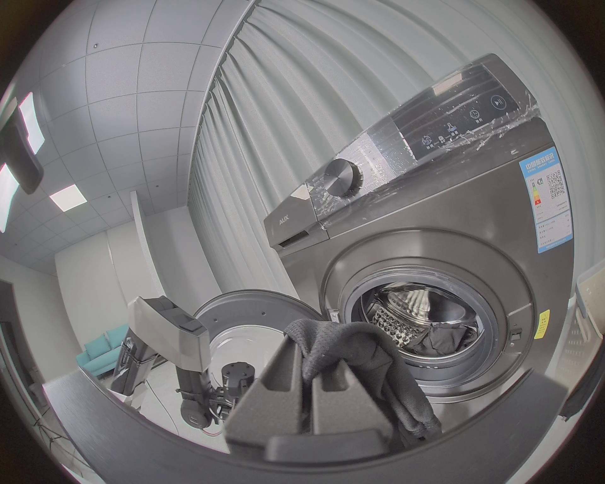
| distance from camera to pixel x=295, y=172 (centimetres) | 97 |
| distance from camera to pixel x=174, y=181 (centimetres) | 275 |
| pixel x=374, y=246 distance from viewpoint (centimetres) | 26 |
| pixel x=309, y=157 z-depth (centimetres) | 86 |
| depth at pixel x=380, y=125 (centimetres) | 18 |
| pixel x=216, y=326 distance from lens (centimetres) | 36 |
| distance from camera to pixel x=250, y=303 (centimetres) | 37 |
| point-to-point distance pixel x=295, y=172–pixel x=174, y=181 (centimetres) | 328 |
